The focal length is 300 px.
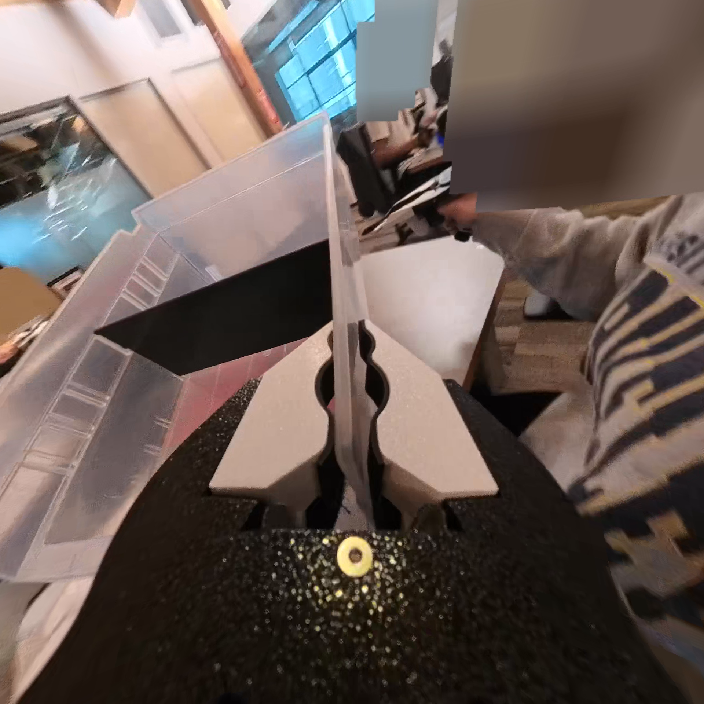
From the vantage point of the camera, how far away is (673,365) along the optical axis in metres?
0.20

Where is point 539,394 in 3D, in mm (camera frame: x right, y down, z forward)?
(326, 74, 515)

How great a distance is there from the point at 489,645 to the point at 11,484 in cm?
24.4

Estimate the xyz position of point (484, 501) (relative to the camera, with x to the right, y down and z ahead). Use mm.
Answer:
(28, 31, 62)

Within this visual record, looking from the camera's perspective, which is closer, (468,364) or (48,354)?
(48,354)

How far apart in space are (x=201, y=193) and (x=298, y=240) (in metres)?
0.10

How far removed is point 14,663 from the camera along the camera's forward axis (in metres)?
0.43

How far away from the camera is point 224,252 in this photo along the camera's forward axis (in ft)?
1.07

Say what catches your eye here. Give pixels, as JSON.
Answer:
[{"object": "clear bin", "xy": [228, 236]}]

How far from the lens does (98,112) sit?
3204 millimetres

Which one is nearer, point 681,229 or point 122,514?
point 122,514

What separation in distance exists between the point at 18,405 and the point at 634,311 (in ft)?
1.48

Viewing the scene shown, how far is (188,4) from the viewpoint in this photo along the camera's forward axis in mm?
3720

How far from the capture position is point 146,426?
23.9 cm

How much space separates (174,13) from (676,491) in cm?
599.5

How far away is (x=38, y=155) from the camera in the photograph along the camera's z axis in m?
2.90

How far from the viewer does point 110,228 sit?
10.959 ft

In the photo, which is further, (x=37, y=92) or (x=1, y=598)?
(x=37, y=92)
